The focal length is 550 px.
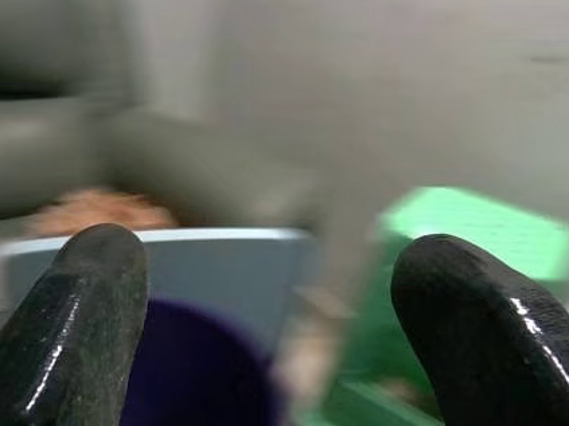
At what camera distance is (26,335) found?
63mm

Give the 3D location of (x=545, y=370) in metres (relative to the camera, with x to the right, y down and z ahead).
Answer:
(0.030, 0.018, 0.066)

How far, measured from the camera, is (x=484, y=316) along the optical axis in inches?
3.04

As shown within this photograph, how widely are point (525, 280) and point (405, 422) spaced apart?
93.2 centimetres

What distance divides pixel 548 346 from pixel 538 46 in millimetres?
1102

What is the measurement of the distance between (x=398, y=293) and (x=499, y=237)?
2.885 ft

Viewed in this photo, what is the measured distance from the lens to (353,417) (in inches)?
38.76

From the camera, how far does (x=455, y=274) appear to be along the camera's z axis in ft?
0.286

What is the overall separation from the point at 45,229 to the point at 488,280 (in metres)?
0.984

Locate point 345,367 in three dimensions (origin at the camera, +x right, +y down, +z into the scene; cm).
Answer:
(10.5, 27.3, 97.9)

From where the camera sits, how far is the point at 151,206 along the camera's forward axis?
1062mm

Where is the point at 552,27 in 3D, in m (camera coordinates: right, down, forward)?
(0.475, -0.332, 1.014)

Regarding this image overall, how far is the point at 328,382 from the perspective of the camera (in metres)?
1.001

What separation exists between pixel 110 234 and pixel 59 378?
0.133ft

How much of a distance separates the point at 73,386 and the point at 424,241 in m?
0.065

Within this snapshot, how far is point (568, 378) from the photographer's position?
0.064 m

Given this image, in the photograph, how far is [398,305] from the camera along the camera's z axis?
0.105 meters

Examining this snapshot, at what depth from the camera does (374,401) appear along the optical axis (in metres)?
0.951
